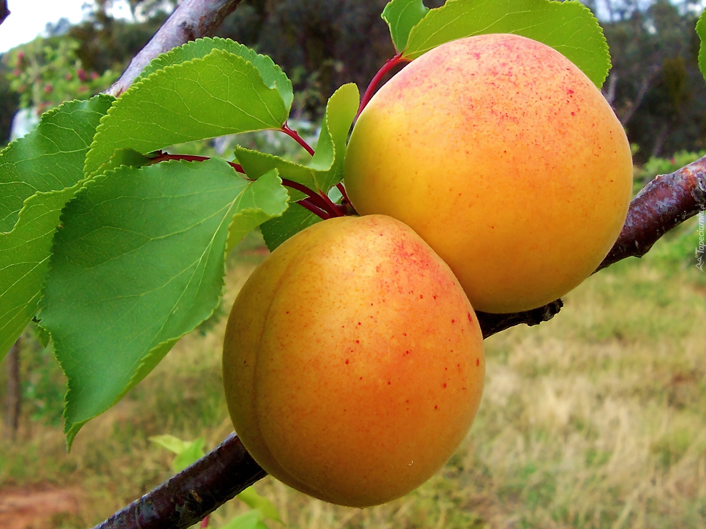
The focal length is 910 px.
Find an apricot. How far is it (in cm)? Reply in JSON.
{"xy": [496, 167], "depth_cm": 16.2}
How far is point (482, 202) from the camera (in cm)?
16.2
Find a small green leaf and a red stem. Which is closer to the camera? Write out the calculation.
Small green leaf: at (141, 270), depth ≈ 14.9 cm
Red stem: at (301, 187), depth ≈ 17.3 cm
Comparison: 14.9 < 17.3
Answer: small green leaf
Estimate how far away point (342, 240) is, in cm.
16.3
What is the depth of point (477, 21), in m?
0.192
